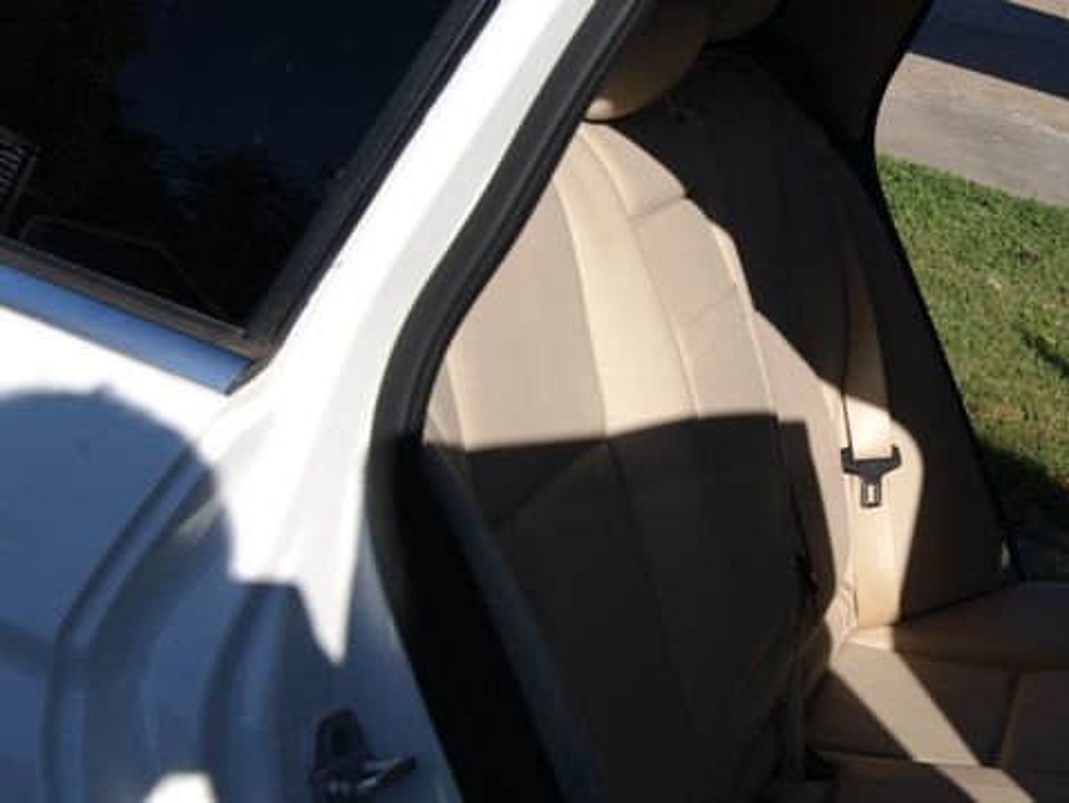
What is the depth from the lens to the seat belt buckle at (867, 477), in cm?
195.0
